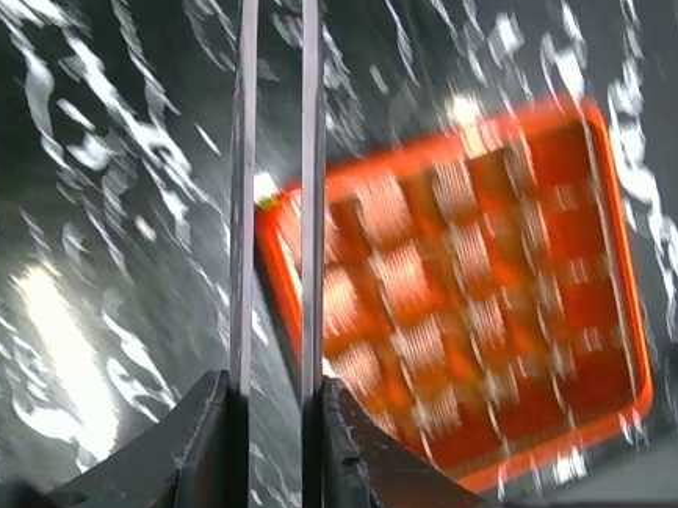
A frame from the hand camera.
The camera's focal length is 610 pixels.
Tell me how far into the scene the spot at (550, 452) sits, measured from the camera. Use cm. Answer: 35 centimeters
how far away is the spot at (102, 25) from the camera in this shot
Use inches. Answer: 12 inches
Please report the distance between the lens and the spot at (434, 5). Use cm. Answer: 36 centimeters
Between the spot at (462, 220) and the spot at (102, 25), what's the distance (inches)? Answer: 9 inches
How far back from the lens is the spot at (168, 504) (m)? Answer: 0.07 meters
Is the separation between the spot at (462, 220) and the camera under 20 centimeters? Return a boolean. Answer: false
